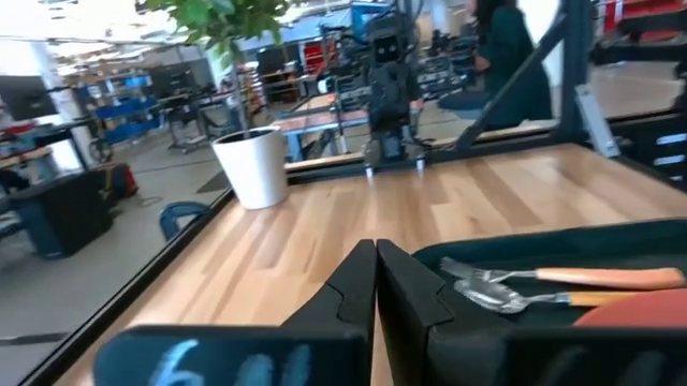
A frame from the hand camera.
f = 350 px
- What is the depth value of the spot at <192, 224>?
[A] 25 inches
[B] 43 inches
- A
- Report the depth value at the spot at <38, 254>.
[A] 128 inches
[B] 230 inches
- A
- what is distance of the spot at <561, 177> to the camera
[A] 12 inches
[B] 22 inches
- B
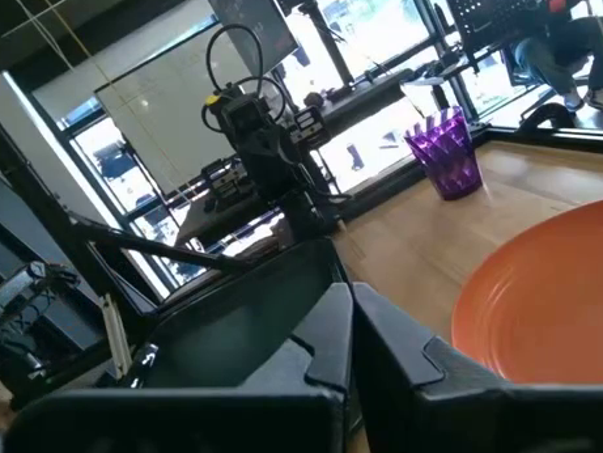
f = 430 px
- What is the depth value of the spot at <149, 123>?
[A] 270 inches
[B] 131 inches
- B
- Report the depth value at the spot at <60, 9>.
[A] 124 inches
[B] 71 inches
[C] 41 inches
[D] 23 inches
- A
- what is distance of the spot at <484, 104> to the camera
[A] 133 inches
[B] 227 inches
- A
